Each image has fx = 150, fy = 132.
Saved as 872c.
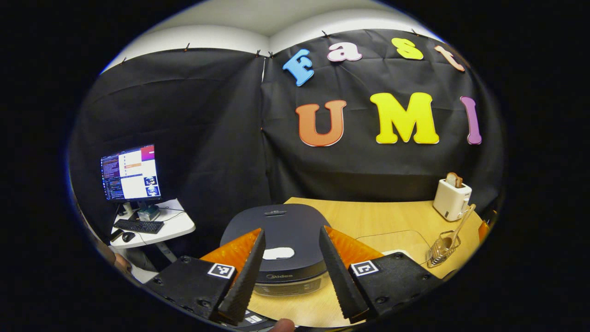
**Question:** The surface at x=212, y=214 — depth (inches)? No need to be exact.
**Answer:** About 32 inches

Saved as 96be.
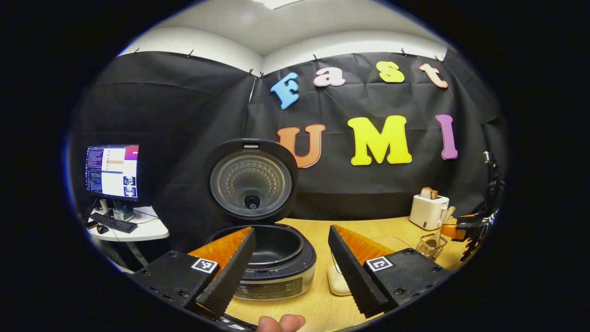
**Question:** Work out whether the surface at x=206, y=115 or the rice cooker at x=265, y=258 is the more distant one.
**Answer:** The surface at x=206, y=115

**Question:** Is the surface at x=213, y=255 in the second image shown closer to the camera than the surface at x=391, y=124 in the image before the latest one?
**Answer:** Yes

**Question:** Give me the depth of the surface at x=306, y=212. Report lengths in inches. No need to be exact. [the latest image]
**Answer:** About 31 inches

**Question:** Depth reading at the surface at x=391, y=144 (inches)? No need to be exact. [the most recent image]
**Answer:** About 23 inches

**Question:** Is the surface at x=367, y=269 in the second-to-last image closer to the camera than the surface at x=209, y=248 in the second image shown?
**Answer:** Yes

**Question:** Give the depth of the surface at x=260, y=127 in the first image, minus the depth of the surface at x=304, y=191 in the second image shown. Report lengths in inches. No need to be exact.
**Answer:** 7 inches

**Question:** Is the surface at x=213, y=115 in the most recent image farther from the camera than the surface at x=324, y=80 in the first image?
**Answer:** Yes

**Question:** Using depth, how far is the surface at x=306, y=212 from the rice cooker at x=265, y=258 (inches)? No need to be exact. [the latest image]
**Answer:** About 20 inches

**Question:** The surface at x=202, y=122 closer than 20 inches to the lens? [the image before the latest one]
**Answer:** No

